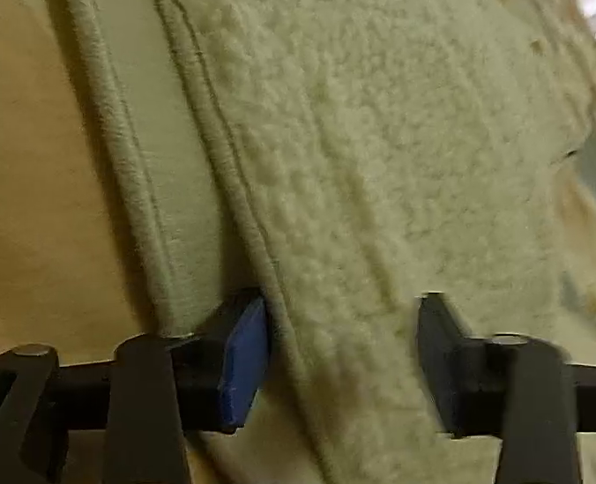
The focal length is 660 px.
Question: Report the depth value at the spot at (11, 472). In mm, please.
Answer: 63

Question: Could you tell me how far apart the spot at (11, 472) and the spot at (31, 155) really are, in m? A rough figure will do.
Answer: 0.08

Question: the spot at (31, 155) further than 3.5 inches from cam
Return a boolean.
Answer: True

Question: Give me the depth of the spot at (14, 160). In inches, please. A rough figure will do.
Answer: 5

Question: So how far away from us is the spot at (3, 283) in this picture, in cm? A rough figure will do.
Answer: 12

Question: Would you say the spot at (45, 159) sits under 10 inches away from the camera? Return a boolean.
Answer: True

